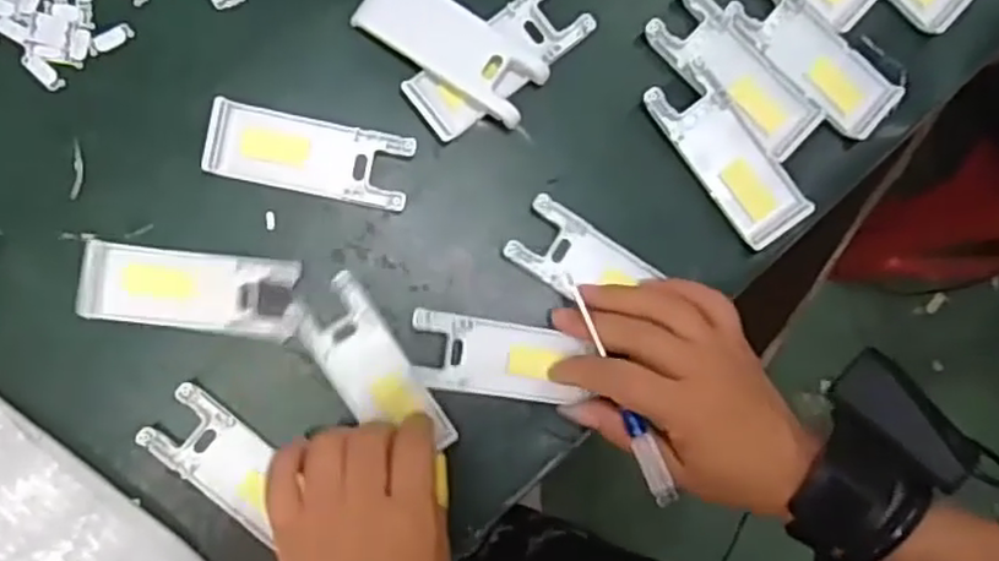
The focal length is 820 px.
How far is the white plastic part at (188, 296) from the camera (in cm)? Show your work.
Opposite edges: (79, 277), (296, 303)
Real size ≈ 11.4 cm
Size in pixels = √((296 - 79)² + (303 - 277)²) = 219 px
Distance = focal length × real size / size in pixels = 820 × 11.4 / 219 = 42.7 cm
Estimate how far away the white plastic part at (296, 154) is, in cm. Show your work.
Opposite edges: (209, 113), (414, 156)
Real size ≈ 11.0 cm
Size in pixels = √((414 - 209)² + (156 - 113)²) = 209 px
Distance = focal length × real size / size in pixels = 820 × 11.0 / 209 = 43.2 cm
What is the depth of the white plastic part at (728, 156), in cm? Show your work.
Opposite edges: (656, 86), (779, 237)
Real size ≈ 10.7 cm
Size in pixels = √((779 - 656)² + (237 - 86)²) = 195 px
Distance = focal length × real size / size in pixels = 820 × 10.7 / 195 = 45.0 cm
